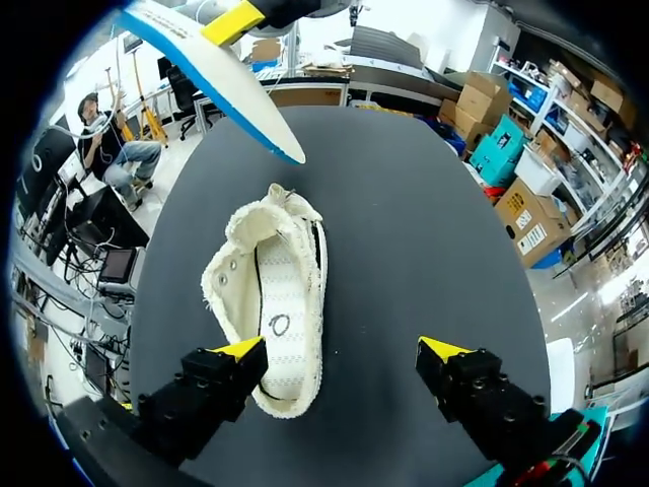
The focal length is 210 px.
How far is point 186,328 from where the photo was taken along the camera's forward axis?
0.206m

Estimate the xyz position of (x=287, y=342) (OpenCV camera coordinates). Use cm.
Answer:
(-5.4, 8.7, 20.7)

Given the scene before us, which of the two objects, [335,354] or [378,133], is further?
[378,133]

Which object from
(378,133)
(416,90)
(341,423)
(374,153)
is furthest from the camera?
(416,90)

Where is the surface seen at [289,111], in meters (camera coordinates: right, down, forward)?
(-0.147, -0.439, 0.510)

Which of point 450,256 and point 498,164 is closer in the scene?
point 450,256

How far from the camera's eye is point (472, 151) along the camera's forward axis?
1.403 meters

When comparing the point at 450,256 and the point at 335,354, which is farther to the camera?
the point at 450,256

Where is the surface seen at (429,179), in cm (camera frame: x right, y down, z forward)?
(19.1, -16.9, 39.9)

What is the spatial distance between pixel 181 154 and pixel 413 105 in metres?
2.447

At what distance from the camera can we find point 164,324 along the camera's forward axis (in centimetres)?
20.2

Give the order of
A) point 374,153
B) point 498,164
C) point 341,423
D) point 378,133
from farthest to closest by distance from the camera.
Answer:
point 498,164
point 378,133
point 374,153
point 341,423

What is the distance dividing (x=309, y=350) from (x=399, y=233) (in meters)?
0.216

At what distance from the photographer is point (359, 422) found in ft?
0.598

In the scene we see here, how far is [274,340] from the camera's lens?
0.205 meters

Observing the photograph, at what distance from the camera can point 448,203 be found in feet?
1.208

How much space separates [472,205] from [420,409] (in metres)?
0.394

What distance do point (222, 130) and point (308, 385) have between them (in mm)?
612

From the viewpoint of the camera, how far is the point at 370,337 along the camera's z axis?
23.3 centimetres

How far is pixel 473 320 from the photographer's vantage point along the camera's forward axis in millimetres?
255

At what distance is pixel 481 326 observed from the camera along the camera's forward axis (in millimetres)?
251

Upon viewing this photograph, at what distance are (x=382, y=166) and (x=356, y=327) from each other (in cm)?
31.5

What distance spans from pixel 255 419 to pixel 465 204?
0.502 m
